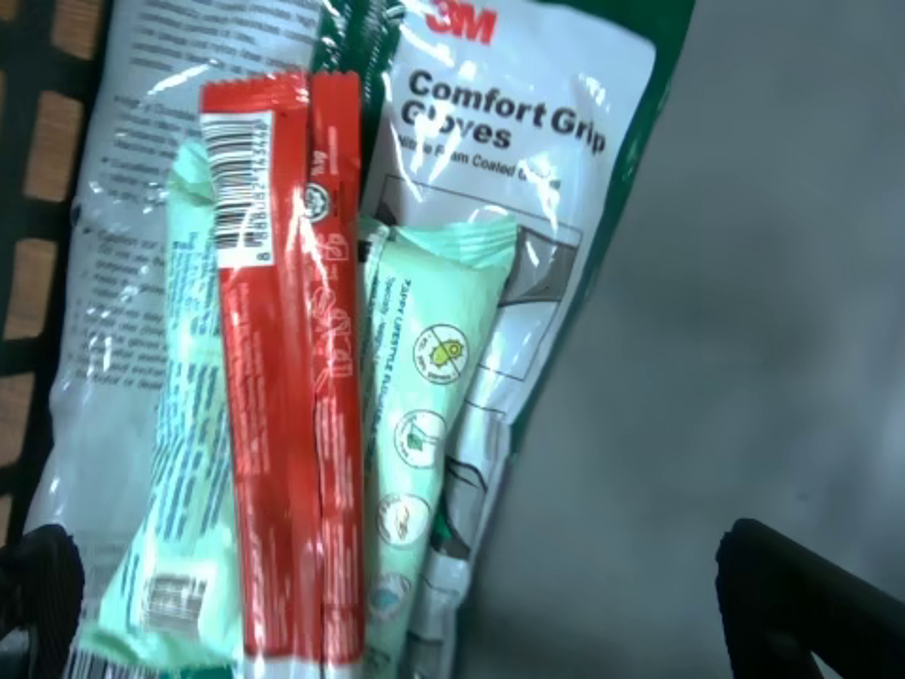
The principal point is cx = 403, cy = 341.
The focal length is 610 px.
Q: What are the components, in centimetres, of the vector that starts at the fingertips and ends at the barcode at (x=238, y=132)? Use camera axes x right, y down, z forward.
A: (-3.2, -7.6, 2.9)
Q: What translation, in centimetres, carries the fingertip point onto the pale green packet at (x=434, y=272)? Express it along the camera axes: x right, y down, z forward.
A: (0.8, -4.8, 3.6)
